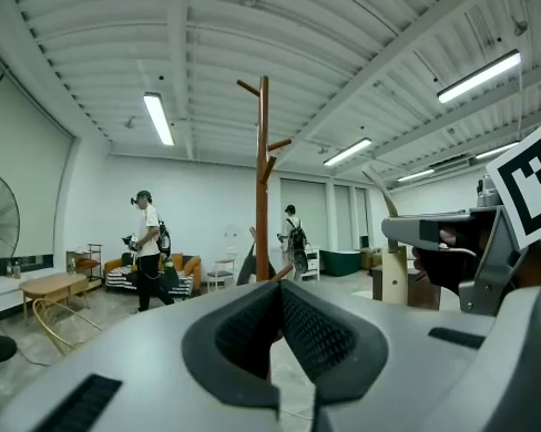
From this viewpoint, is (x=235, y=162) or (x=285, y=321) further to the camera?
(x=235, y=162)

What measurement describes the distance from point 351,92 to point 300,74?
0.966m

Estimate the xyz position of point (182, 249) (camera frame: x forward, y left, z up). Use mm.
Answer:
(4770, 2659, -1050)

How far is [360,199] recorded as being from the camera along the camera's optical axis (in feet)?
22.804

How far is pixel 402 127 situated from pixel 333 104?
246.7 cm

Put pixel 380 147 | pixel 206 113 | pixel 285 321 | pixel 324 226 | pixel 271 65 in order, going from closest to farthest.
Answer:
pixel 285 321
pixel 271 65
pixel 206 113
pixel 380 147
pixel 324 226

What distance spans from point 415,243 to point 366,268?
7.100 metres

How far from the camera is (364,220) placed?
6.891 m

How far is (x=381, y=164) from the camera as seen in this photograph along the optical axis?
5.423 m

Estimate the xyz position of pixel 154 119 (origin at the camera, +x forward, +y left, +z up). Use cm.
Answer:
(230.3, 203.0, 162.4)

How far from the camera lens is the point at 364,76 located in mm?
1991

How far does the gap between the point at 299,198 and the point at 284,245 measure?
2259mm

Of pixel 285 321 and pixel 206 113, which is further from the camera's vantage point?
pixel 206 113

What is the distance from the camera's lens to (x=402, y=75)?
6.108 feet

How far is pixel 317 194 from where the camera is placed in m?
6.599

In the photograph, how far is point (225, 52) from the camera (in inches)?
69.52

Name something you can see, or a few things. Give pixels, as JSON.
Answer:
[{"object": "coat rack", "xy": [263, 174]}]

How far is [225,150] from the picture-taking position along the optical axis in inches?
194.92
